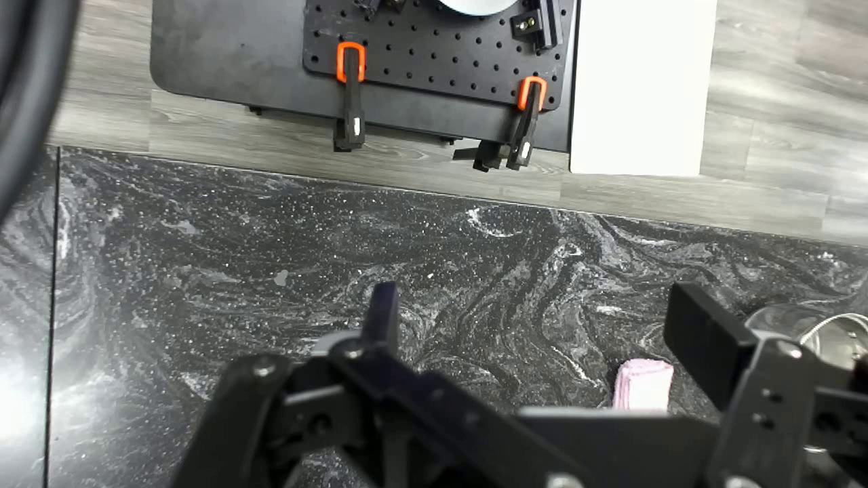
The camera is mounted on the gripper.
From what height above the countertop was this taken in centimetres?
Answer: approximately 50 centimeters
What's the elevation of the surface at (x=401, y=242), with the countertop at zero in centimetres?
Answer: approximately 0 centimeters
